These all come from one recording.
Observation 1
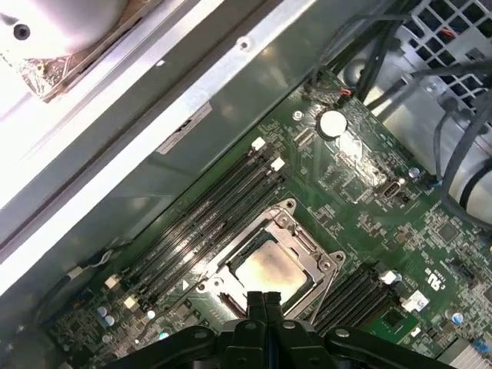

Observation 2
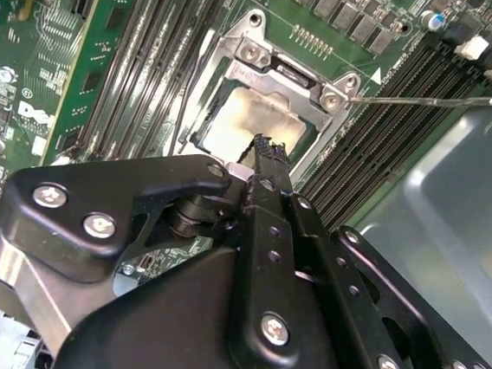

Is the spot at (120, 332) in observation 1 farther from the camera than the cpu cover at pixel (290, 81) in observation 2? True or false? True
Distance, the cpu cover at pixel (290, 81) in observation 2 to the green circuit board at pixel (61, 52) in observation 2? 0.110m
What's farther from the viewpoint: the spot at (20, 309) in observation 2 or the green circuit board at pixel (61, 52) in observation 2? The green circuit board at pixel (61, 52) in observation 2
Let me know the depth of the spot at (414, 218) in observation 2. 0.185m
